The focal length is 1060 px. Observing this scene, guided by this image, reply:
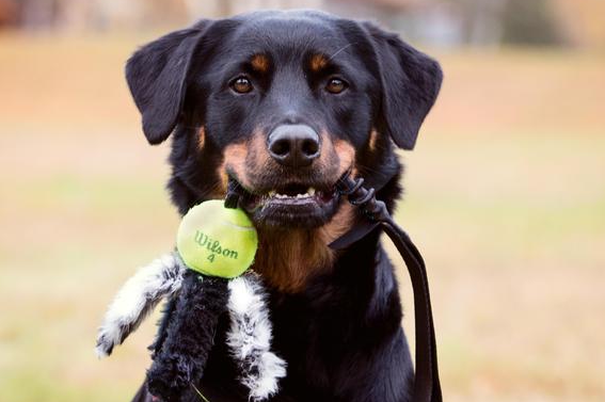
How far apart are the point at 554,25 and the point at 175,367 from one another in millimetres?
47753

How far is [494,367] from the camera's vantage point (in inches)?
257

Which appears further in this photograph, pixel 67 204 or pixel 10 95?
pixel 10 95

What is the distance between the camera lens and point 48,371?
20.6 ft

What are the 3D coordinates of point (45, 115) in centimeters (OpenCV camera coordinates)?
(-639, -212, 2619)

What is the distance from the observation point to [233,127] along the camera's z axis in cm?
342

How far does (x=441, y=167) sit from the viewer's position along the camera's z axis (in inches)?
705

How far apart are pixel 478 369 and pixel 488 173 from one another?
1114 cm

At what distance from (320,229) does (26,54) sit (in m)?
29.0

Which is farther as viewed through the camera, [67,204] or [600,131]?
[600,131]

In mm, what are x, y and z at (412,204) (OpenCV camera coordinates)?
(1451, 42, 13990)

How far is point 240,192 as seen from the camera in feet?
10.5

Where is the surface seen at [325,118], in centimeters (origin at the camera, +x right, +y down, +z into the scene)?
(7, -26, 336)

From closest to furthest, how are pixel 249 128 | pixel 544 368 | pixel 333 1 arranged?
pixel 249 128
pixel 544 368
pixel 333 1

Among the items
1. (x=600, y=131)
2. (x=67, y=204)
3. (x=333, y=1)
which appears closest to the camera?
(x=67, y=204)

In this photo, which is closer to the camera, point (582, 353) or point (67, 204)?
point (582, 353)

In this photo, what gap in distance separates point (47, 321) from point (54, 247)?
3.09 m

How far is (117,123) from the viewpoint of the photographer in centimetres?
2562

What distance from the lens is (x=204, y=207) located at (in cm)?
300

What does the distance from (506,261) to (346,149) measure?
285 inches

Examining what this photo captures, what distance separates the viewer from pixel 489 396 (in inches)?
233

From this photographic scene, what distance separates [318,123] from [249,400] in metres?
0.87

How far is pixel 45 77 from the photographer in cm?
2927
